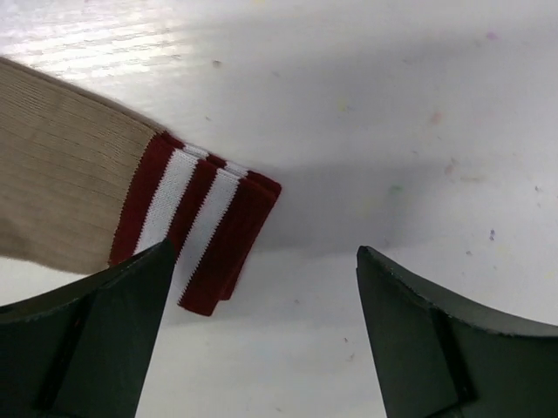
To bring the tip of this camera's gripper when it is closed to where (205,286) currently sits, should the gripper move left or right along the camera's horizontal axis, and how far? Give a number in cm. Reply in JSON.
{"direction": "left", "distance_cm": 3.2}

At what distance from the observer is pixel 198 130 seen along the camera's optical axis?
15.2cm

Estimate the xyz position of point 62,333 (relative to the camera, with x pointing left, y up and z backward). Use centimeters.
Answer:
(4.7, -2.7, -7.4)

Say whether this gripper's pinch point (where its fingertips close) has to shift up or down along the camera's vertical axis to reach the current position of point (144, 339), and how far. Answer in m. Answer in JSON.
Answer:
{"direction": "down", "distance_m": 0.027}

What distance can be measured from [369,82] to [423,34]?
0.03 m

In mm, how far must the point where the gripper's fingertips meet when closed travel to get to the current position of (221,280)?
43

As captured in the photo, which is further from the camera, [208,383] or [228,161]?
[208,383]

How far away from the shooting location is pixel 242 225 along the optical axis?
0.558 feet

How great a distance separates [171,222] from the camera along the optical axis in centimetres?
16.6

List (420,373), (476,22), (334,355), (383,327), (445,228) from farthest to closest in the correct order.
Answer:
(334,355), (445,228), (476,22), (383,327), (420,373)

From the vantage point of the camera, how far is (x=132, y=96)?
14.4cm

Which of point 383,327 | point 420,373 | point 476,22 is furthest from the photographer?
point 476,22

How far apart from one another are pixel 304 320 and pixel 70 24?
17.9cm

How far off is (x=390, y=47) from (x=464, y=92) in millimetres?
44

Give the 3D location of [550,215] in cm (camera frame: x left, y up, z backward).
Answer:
(-15.4, -0.2, -19.1)

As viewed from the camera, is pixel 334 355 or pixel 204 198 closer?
pixel 204 198

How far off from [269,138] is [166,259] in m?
0.07

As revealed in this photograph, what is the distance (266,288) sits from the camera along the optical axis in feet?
0.61

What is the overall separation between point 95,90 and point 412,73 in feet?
0.46

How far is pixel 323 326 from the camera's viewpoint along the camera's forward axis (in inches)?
7.85

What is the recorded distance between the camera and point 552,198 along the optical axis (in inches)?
7.36

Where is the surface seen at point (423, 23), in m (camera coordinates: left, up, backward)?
(-0.064, 0.082, -0.148)

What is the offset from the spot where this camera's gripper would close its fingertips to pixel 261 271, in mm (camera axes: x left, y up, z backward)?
(2, -14, -32)

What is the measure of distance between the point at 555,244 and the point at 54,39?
0.28 meters

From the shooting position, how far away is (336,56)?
5.83 inches

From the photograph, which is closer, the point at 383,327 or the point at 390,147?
the point at 383,327

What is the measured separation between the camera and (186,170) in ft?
0.52
